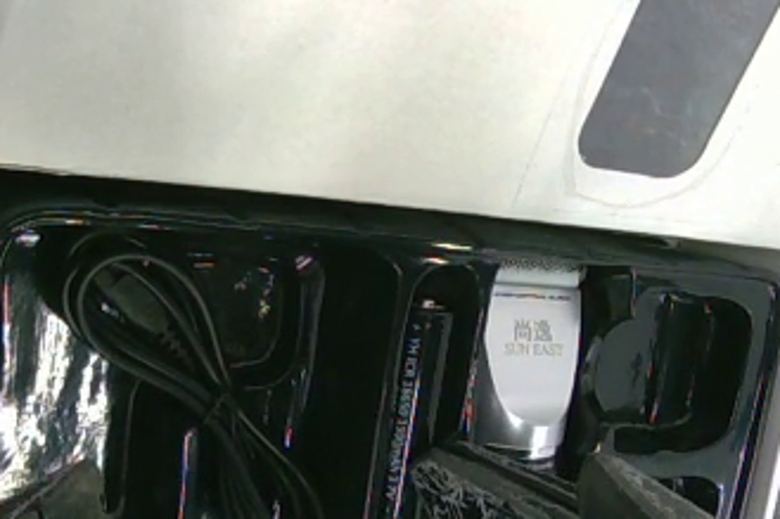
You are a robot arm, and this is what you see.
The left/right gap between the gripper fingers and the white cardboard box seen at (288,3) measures one centimetre to the left.
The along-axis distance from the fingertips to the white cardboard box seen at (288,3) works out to nine centimetres.
